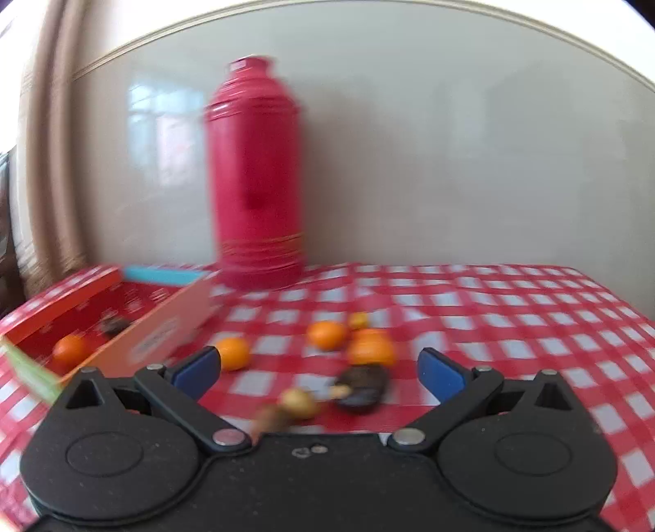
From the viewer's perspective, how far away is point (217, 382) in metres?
0.262

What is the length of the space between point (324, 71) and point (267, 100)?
19.1cm

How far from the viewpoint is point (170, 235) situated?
0.614 meters

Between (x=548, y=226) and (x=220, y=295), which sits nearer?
(x=220, y=295)

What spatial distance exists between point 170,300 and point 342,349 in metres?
0.189

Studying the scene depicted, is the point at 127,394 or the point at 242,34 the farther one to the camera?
the point at 242,34

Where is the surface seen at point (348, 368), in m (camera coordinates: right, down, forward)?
(0.023, 0.075, 0.243)

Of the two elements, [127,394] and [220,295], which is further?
[220,295]

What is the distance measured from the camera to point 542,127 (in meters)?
0.443

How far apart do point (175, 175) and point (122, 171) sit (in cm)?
16.4

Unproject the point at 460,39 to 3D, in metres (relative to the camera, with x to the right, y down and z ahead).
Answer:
(0.274, -0.468, 0.409)

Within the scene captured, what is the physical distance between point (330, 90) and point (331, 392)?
50.6 cm

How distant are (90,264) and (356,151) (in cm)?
74.4

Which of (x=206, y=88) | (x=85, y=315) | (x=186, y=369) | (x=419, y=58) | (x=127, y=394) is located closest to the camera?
(x=127, y=394)

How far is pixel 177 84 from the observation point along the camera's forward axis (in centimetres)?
50.0

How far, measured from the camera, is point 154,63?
19.03 inches

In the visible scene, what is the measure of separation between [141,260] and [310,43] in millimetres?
606

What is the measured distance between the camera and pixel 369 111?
19.32 inches

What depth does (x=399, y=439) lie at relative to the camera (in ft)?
0.180

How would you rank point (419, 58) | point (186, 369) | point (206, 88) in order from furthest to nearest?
point (206, 88), point (419, 58), point (186, 369)

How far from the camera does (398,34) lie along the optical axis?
0.428 m

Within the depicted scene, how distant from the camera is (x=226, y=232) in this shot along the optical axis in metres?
0.441

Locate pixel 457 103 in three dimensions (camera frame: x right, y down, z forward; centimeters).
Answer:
(25.6, -32.8, 46.2)
